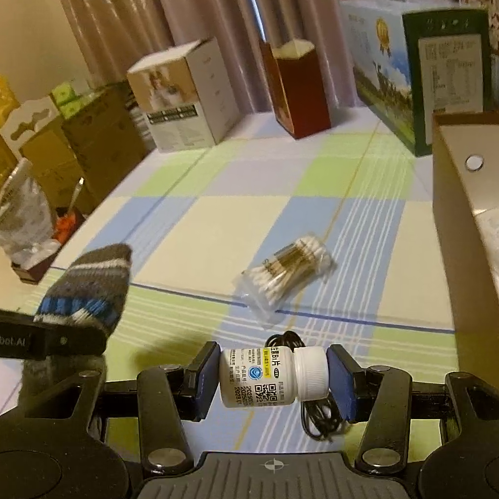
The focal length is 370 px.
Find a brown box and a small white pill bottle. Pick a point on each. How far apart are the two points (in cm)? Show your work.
Brown box: pixel (294, 81), depth ~ 50.7 cm
Small white pill bottle: pixel (262, 377), depth ~ 13.3 cm
Offset across the image ~ 32.2 cm
Depth offset = 50.7 - 13.3 = 37.4 cm
Distance = sqrt(offset across the image**2 + depth offset**2) = sqrt(32.2**2 + 37.4**2) = 49.4 cm
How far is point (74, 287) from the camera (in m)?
0.236
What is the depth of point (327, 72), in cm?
131.7
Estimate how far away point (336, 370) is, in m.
0.124
